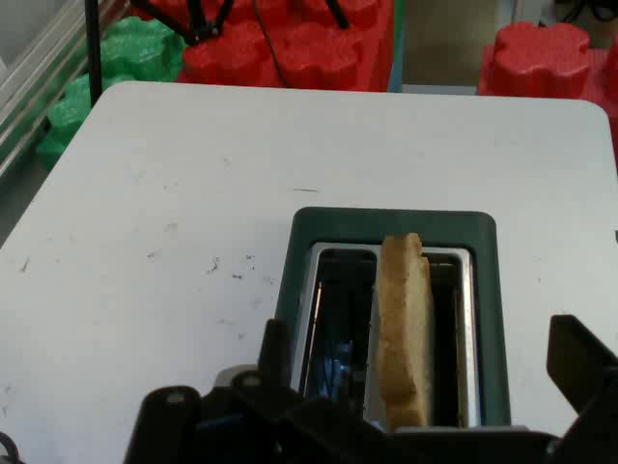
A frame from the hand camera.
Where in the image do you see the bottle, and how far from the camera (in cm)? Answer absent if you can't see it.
absent
Give the pixel coordinates of a toaster. Answer absent if you can't see it.
column 397, row 224
